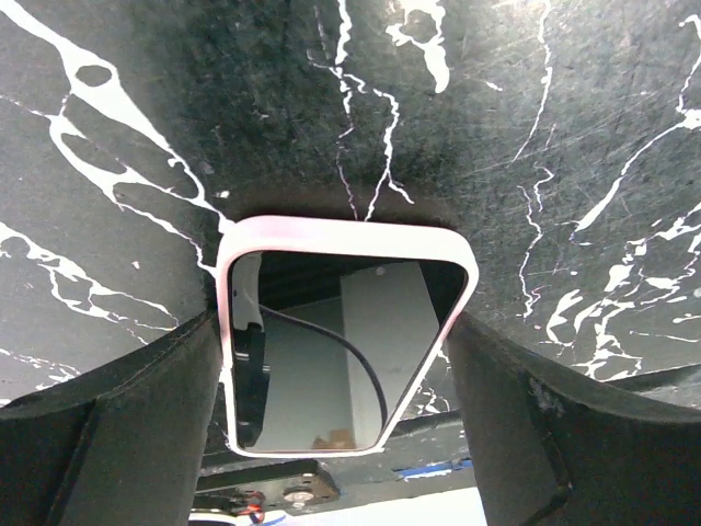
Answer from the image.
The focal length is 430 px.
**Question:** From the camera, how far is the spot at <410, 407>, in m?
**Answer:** 0.214

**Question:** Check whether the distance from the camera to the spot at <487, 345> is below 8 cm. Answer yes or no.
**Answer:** No.

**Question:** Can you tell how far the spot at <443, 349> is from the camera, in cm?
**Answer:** 17.5

